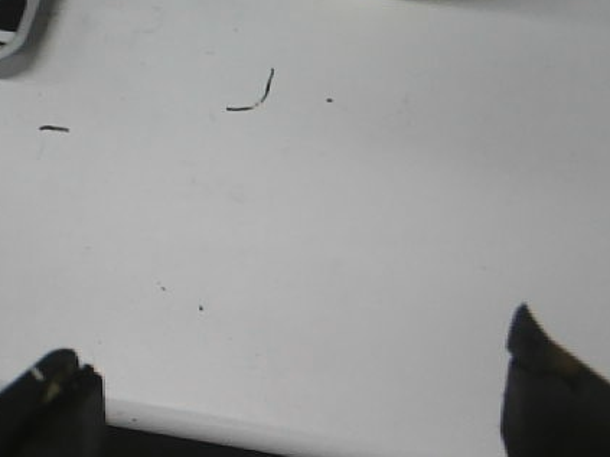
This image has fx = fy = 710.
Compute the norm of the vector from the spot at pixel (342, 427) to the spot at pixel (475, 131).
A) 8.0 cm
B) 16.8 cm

B

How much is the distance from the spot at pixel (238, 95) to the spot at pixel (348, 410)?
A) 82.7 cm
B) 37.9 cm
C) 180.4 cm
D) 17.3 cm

D

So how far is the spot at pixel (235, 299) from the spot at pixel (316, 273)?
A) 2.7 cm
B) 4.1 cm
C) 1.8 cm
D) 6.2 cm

B

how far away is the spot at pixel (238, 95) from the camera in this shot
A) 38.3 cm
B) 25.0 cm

A

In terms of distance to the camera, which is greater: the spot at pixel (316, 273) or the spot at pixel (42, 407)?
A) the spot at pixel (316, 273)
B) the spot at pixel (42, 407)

A

